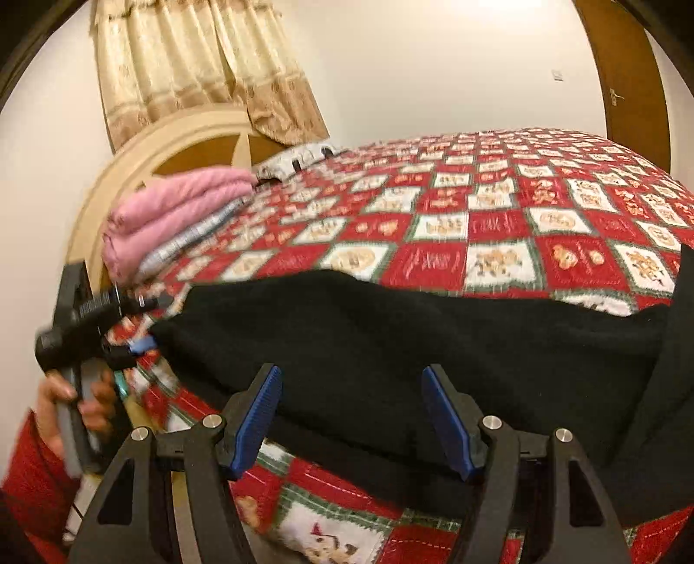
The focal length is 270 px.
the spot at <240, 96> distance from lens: 109.4 cm.
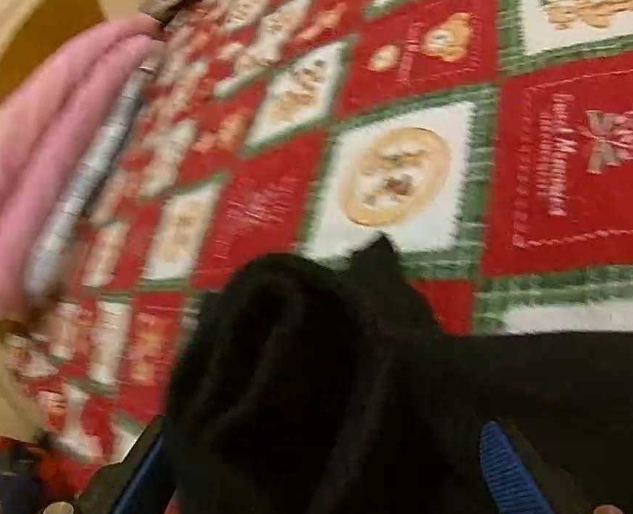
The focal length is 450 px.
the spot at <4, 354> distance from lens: 79.3 cm.
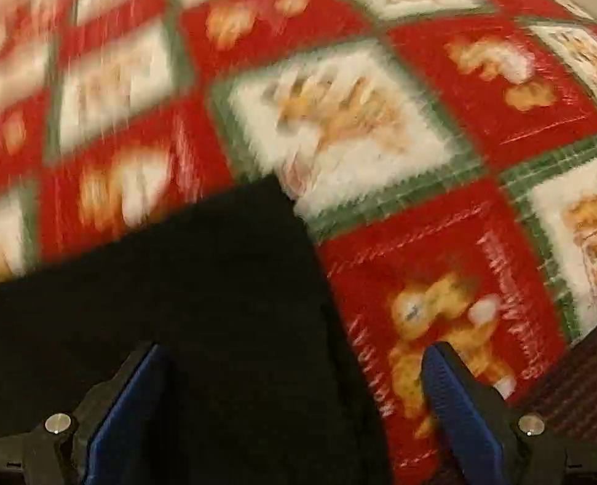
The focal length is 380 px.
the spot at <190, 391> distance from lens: 10.9 cm.
